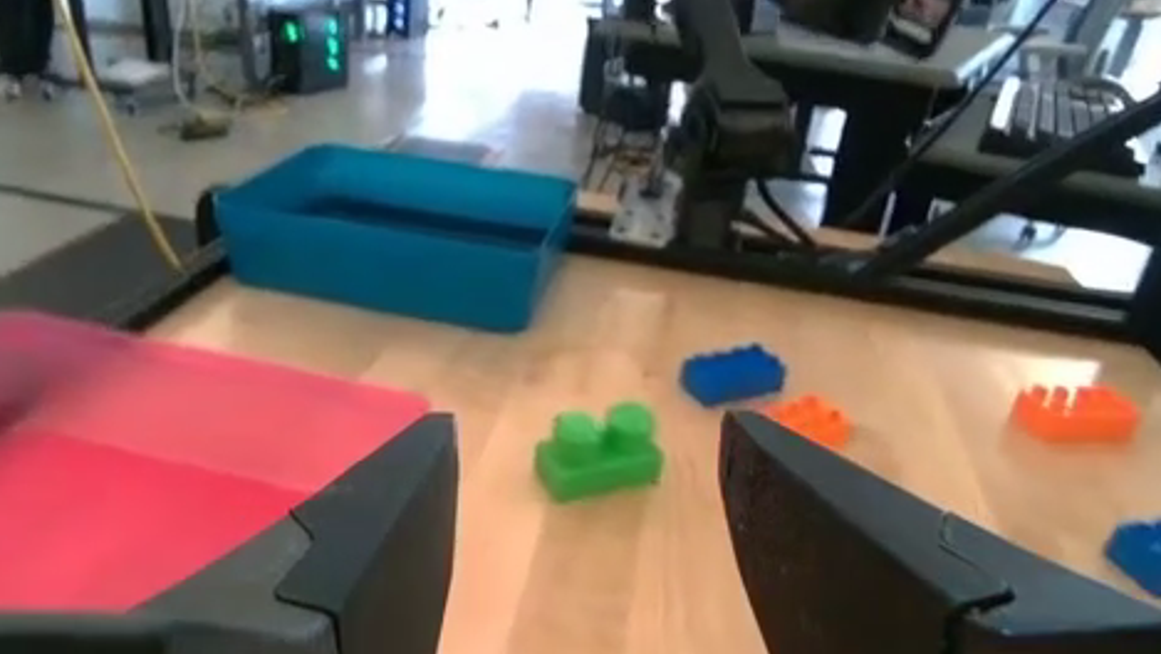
For someone being photographed and looking back at this camera, is the pink tray at pixel [53, 459] on their right or left?
Right.
If the aim is to nudge the orange block at pixel [1087, 412] so it ends up nearer the small green studded brick at pixel [597, 459], should the gripper contact the orange block at pixel [1087, 412] on its right or left side from the camera's perspective?
Right.
If someone blew on the pink tray at pixel [53, 459] from the side facing away from the middle of the photo, which way would it drift in the image, right or left?
Right.
